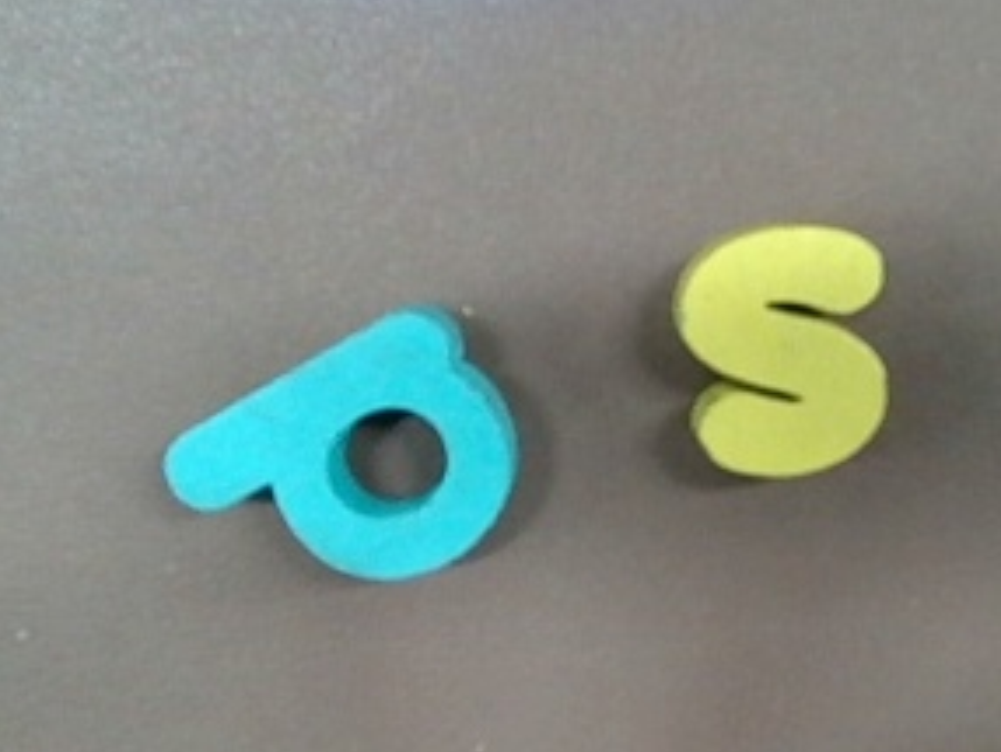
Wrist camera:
### If this image were displayed normally, would the yellow letter at (x=799, y=403) show up on the right or left half? Answer in JSON.
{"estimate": "right"}

### If the small teal letter at (x=278, y=442) were shoved sideways into the yellow letter at (x=799, y=403), which side of the small teal letter at (x=278, y=442) would take the hit, left or right, as the camera sees it? Answer in JSON.
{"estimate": "right"}

